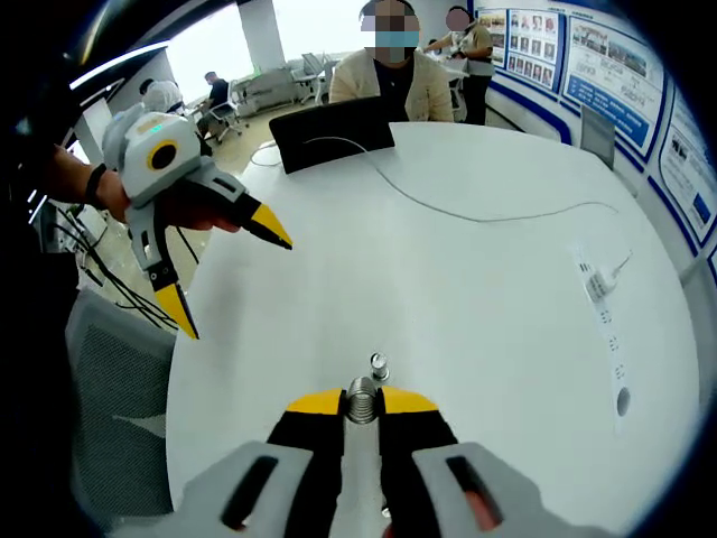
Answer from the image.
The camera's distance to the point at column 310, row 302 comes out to 25.5 cm.
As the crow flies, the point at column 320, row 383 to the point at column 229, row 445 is 12.9 cm.
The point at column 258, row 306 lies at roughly 25.8 cm from the camera.
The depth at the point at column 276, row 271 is 28.3 cm.
